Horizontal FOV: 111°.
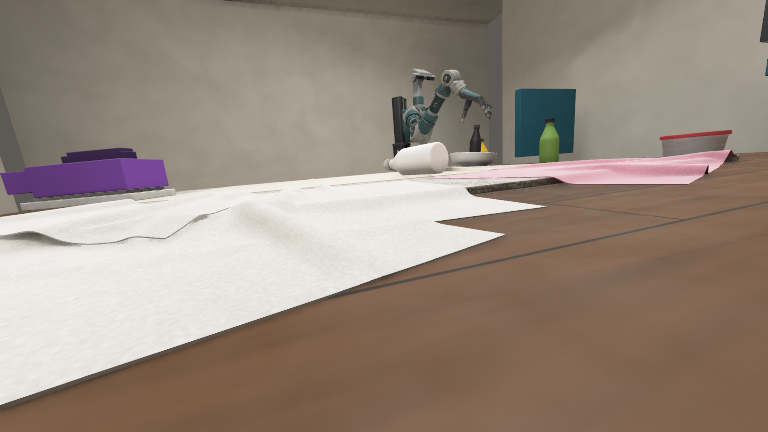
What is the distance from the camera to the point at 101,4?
232.6 centimetres

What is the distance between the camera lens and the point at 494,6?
10.077 ft

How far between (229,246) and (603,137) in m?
2.71

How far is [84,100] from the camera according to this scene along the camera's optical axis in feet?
7.82

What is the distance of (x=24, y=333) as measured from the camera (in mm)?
83

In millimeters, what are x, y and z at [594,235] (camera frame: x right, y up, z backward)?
(105, -10, -134)

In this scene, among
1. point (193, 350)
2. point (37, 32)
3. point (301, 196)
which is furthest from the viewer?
point (37, 32)

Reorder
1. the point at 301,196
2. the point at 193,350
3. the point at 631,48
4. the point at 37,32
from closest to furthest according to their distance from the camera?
the point at 193,350, the point at 301,196, the point at 631,48, the point at 37,32

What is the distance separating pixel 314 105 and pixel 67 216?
2910mm

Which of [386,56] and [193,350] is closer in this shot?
[193,350]

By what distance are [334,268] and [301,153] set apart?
3111 millimetres

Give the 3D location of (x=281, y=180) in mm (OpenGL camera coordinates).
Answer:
(-1133, 393, -2979)

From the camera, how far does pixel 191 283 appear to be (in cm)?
11.2

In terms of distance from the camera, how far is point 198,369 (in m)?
0.06

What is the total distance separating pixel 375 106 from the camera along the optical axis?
3179 millimetres

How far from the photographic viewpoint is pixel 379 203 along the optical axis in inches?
10.87

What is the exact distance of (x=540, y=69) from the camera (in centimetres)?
251.9

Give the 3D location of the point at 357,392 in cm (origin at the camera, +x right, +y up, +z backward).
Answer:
(-0.5, -3.4, -5.2)

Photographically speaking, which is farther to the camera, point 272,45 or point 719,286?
point 272,45

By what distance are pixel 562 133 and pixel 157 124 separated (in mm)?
3522

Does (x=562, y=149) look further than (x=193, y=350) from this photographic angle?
Yes

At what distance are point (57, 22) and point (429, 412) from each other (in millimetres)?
3897

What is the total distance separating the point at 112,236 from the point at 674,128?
2.59 metres
